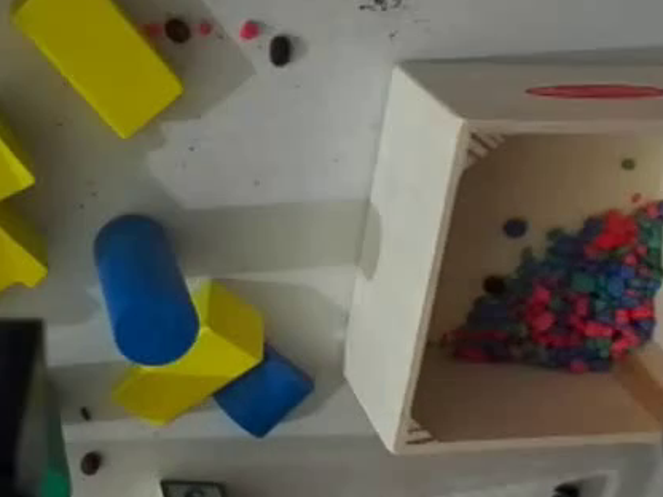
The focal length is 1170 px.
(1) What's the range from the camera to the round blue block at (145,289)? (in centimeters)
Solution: 38.7 cm
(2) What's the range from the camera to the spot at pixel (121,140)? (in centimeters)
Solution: 41.8 cm
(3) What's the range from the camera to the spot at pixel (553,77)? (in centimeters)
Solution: 44.4 cm
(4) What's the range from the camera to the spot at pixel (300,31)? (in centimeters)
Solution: 42.0 cm
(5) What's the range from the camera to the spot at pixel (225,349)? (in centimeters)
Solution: 44.5 cm
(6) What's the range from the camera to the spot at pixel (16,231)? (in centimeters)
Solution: 39.7 cm
